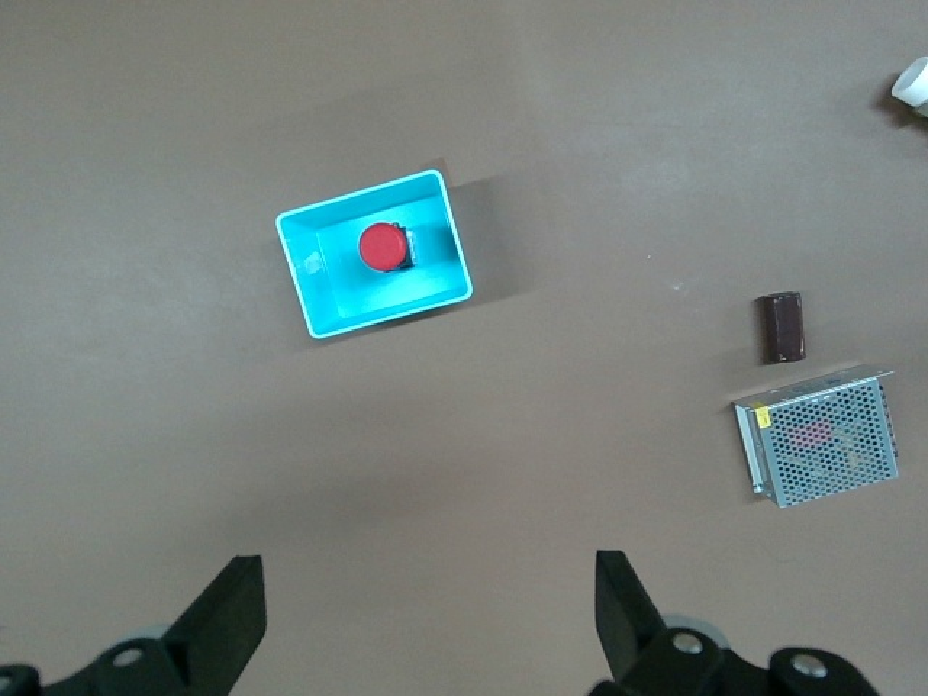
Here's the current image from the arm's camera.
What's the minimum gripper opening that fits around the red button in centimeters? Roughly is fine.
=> ~4 cm
